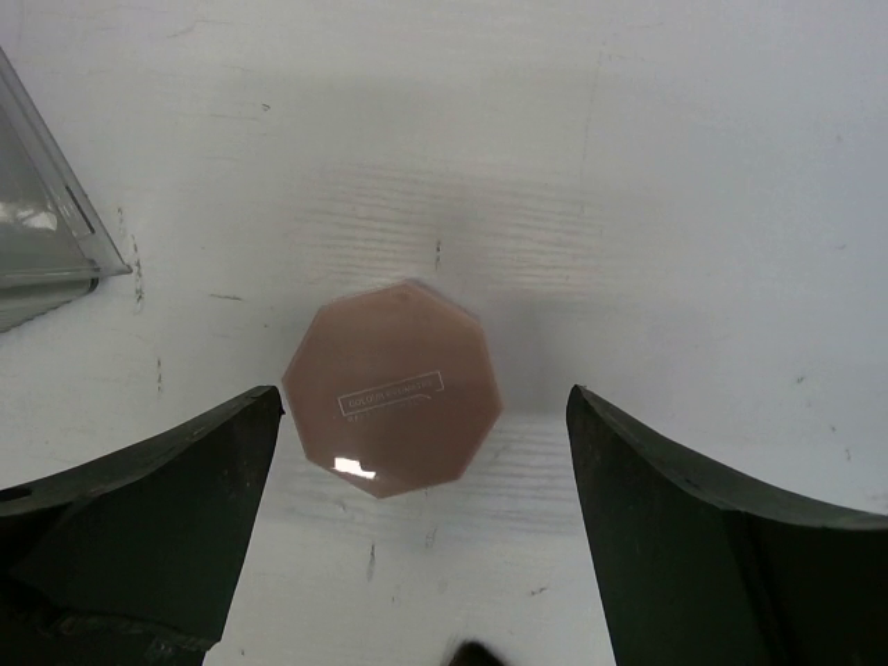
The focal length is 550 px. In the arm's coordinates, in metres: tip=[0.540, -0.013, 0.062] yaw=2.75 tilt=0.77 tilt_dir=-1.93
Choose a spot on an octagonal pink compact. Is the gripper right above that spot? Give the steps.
Octagonal pink compact: pixel (393, 390)
Where the gripper would land: (424, 393)
Offset right in the picture ≈ -0.010 m
Offset up in the picture ≈ 0.000 m
Picture right, in the arm's axes = (cos(yaw), sin(yaw)) = (cos(2.75), sin(2.75)) = (-0.924, 0.382)
Picture up, in the arm's axes = (-sin(yaw), cos(yaw)) = (-0.382, -0.924)
Move = offset right × picture right + offset up × picture up = -0.010 × (-0.924, 0.382) + 0.000 × (-0.382, -0.924) = (0.009, -0.004) m
New position = tip + move = (0.540, -0.013) + (0.009, -0.004) = (0.549, -0.017) m
Distance to move = √(0.009² + (-0.004)²) = 0.010 m
Lined up (within 0.02 m)? 0.010 < 0.02, so yes
